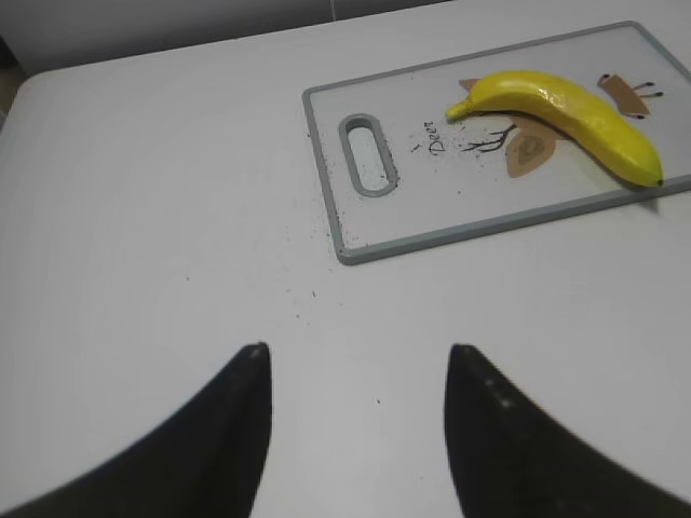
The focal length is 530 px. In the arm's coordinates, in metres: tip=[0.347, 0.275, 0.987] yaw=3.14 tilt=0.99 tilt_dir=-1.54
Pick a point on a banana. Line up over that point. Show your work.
Banana: at (538, 94)
Spot straight below the gripper: below the image
Offset right in the image ~ 0.150 m
Offset up in the image ~ 0.334 m
Image right, in the arm's axes = (cos(yaw), sin(yaw)) = (cos(3.14), sin(3.14)) = (-1.000, 0.002)
Image up, in the arm's axes = (-sin(yaw), cos(yaw)) = (-0.002, -1.000)
Move = offset right * image right + offset up * image up = 0.150 * (-1.000, 0.002) + 0.334 * (-0.002, -1.000) = (-0.151, -0.334) m
Goal = tip + move = (0.347, 0.275) + (-0.151, -0.334) = (0.196, -0.059) m
Distance to move = sqrt((-0.151)**2 + (-0.334)**2) = 0.367 m
Lined up already (within 0.02 m)? 0.367 >= 0.02, so no
